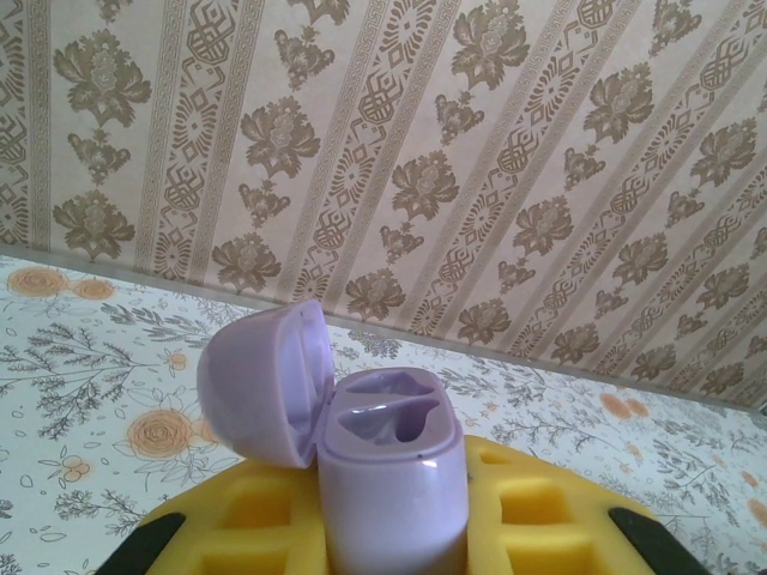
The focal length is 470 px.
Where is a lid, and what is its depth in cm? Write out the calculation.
Pixel: (265, 370)
Endpoints: (252, 315), (285, 465)
Size in pixels = sqrt((285 - 252)**2 + (465 - 315)**2) = 154 px
Real size ~ 2.3 cm
Distance = focal length * real size / size in pixels = 470 * 2.3 / 154 = 7.0 cm
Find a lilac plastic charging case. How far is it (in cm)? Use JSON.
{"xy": [270, 404], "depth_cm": 6.6}
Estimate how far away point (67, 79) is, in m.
0.36
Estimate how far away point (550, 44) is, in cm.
39.3
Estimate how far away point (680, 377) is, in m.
0.68
